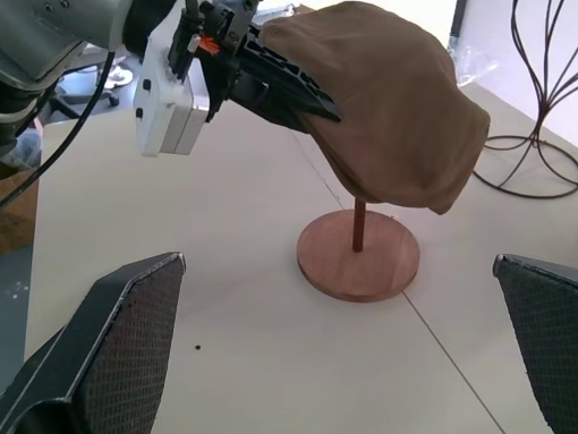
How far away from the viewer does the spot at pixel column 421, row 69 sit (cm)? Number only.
34.2

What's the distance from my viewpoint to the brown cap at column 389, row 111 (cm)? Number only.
34.0

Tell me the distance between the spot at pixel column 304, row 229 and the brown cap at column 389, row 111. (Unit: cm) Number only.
23.8

